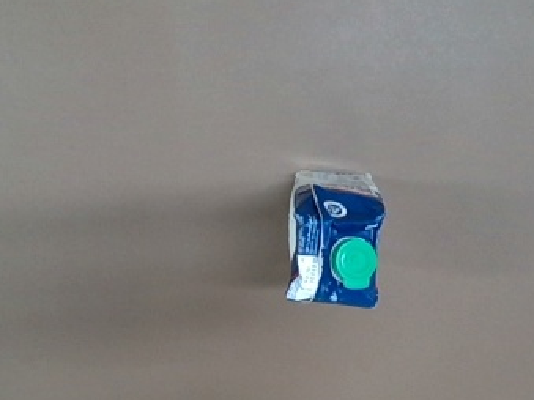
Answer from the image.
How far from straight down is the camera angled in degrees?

10°

